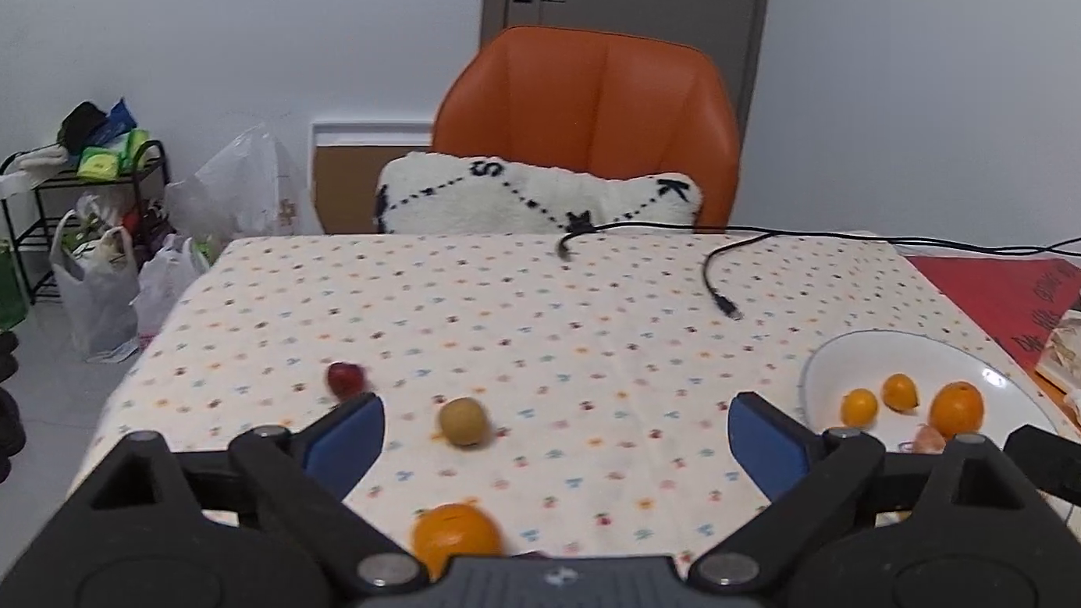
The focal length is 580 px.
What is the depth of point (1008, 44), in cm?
79.2
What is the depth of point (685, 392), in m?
0.36
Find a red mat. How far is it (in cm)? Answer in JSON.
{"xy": [1011, 287], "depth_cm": 55.6}
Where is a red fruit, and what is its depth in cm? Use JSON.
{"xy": [345, 378], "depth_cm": 31.2}
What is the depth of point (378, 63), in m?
1.54
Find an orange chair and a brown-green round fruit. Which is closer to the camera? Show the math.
Orange chair: pixel (589, 115), depth ≈ 91.1 cm
Brown-green round fruit: pixel (462, 421), depth ≈ 29.3 cm
Comparison: 29.3 < 91.1
Answer: brown-green round fruit
